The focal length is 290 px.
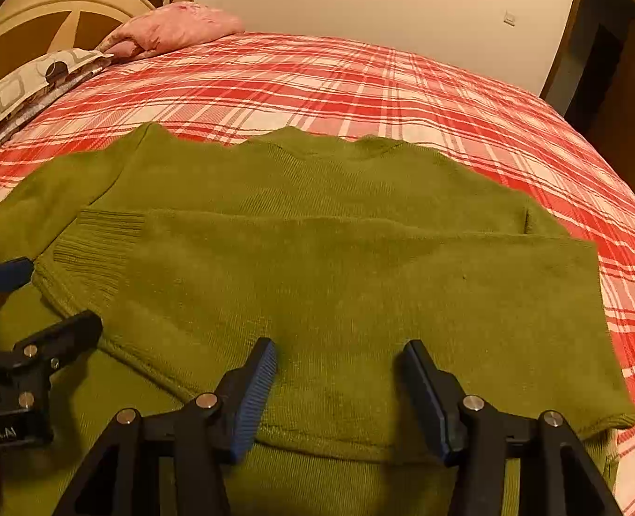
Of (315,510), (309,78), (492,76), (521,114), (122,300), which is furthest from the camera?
(492,76)

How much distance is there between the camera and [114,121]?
0.899 ft

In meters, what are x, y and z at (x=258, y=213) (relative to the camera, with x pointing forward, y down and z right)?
(0.166, -0.026, -0.035)

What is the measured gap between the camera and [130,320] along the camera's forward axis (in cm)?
11.3

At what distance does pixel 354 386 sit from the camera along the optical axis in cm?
10.4

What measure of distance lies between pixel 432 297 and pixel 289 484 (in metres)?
0.104

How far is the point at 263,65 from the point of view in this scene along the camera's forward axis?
1.435 feet

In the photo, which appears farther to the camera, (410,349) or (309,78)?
(309,78)

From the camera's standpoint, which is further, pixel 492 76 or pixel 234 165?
pixel 492 76

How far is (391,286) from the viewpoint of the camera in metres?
0.134

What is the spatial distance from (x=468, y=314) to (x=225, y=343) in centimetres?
11.3

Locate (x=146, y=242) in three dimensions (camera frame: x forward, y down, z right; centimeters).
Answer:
(14.3, -0.9, -9.7)

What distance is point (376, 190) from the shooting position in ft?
0.589

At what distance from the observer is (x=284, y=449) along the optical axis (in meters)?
0.088

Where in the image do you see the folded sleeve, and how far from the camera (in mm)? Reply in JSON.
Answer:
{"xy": [335, 286], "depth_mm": 133}

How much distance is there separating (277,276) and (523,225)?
0.171 m

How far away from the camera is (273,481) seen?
80 mm

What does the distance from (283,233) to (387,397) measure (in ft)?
0.314
